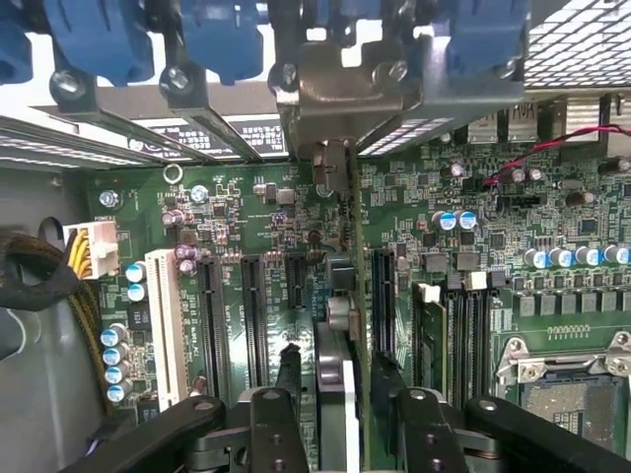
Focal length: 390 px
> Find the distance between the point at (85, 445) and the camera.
approximately 17.5 cm
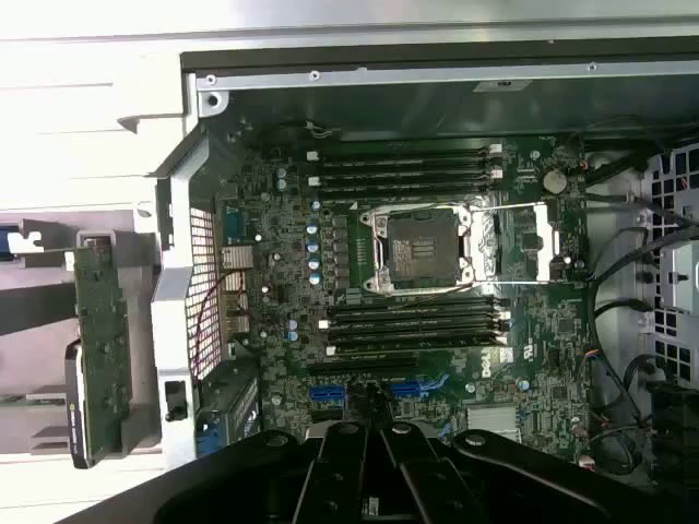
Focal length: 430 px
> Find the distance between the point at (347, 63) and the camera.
approximately 20.7 cm
